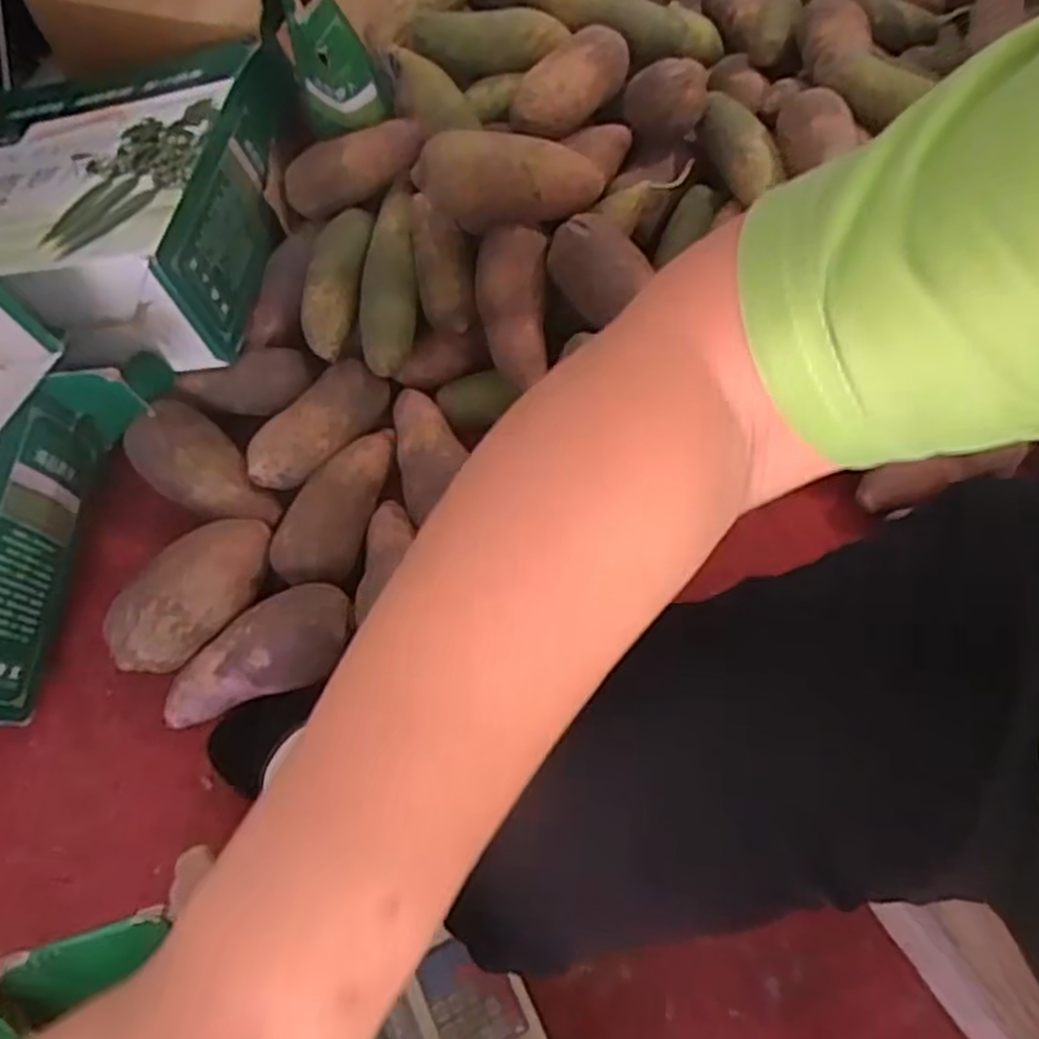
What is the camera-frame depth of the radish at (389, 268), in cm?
77.7
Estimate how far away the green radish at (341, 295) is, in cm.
79.0
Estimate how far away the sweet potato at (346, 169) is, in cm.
81.0
